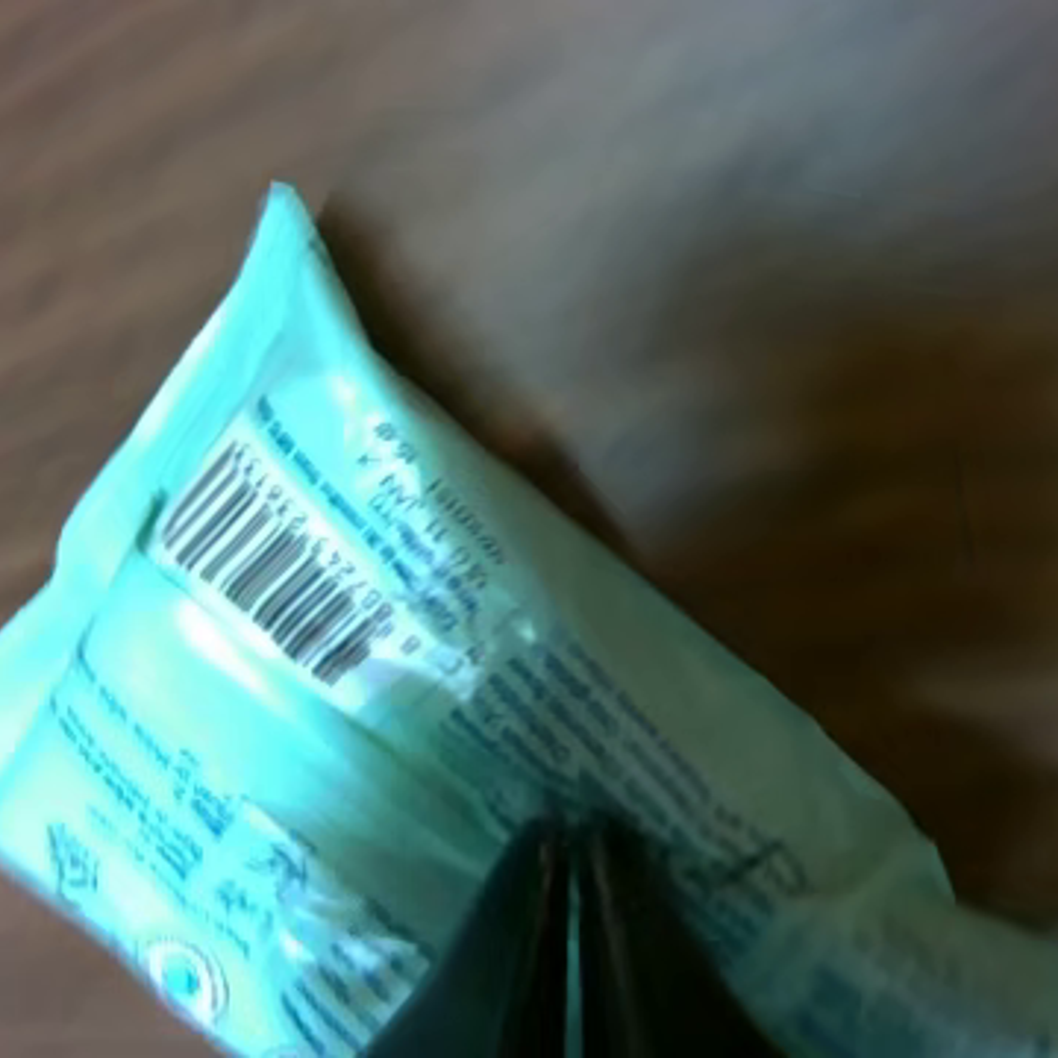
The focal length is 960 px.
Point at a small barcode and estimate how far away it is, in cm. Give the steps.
Pixel: (242, 542)
Endpoints: (191, 481), (365, 656)
Apparent span = sqrt((365 - 191)**2 + (656 - 481)**2) = 247 px
Physical span ~ 2.5 cm
Depth = focal length * physical span / apparent span = 960 * 2.5 / 247 = 9.7 cm
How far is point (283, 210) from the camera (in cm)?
10.3
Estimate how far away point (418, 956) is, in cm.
9.4
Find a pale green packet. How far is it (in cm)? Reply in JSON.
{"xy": [333, 665], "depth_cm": 9.4}
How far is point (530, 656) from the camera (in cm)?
9.0
